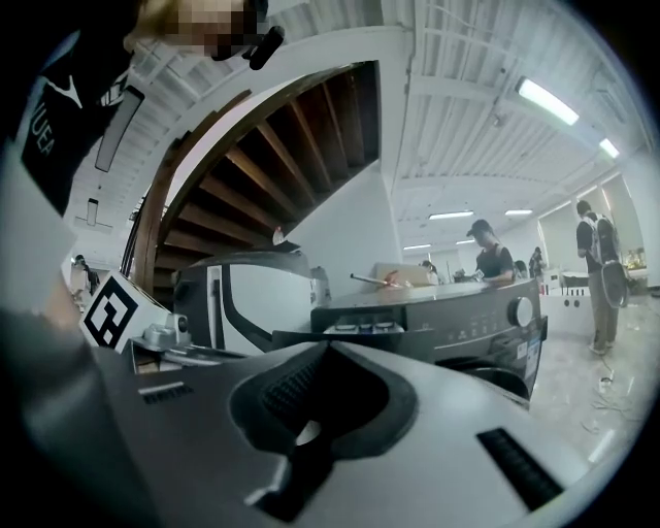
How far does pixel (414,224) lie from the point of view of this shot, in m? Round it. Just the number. 3.75
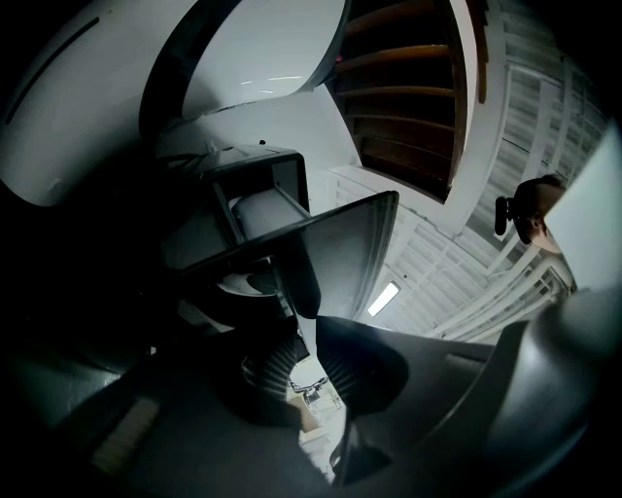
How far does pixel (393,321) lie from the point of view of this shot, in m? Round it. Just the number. 2.71
